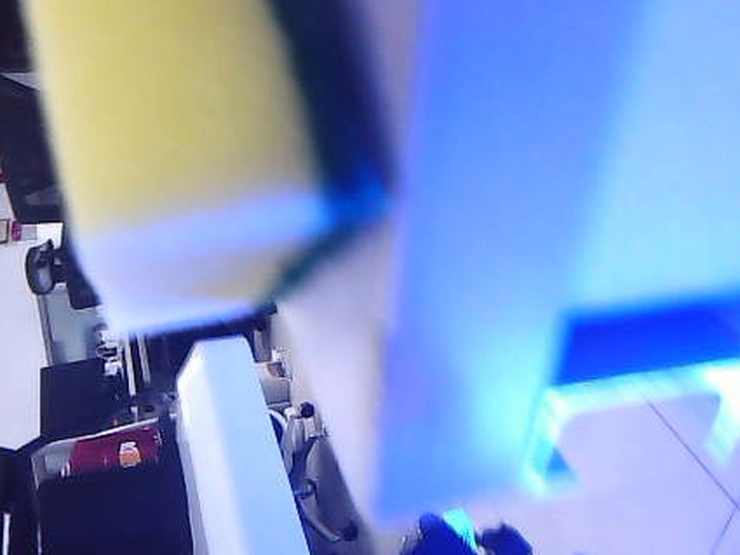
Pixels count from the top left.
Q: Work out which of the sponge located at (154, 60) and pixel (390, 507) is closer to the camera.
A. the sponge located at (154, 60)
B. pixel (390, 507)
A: A. the sponge located at (154, 60)
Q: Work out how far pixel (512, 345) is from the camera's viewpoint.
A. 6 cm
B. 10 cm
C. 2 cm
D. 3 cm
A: B. 10 cm
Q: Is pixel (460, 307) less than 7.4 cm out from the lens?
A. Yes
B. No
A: B. No
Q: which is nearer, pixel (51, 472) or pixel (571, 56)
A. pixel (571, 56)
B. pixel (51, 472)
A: A. pixel (571, 56)
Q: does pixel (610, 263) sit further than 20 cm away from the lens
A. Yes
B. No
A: B. No
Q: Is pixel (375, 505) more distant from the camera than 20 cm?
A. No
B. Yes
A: A. No
